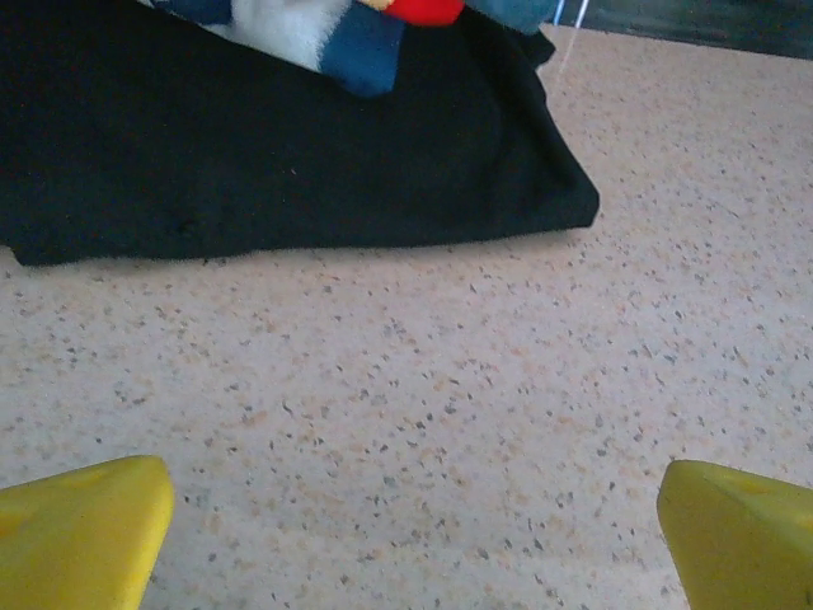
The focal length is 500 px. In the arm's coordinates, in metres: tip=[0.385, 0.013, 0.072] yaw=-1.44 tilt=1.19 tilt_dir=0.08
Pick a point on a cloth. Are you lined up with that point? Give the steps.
Cloth: at (159, 140)
Where the gripper would land if lowered vertically: (387, 566)
Offset right in the picture ≈ -0.094 m
Offset up in the picture ≈ 0.129 m
Picture right, in the arm's axes = (cos(yaw), sin(yaw)) = (cos(-1.44), sin(-1.44)) = (0.130, -0.991)
Picture up, in the arm's axes = (-sin(yaw), cos(yaw)) = (0.991, 0.130)
Move = offset right × picture right + offset up × picture up = -0.094 × (0.130, -0.991) + 0.129 × (0.991, 0.130) = (0.116, 0.110) m
Target = tip + move = (0.385, 0.013) + (0.116, 0.110) = (0.501, 0.123) m
Length of the move = √(0.116² + 0.110²) = 0.160 m
Lined up (within 0.02 m)? 0.160 ≥ 0.02, so no
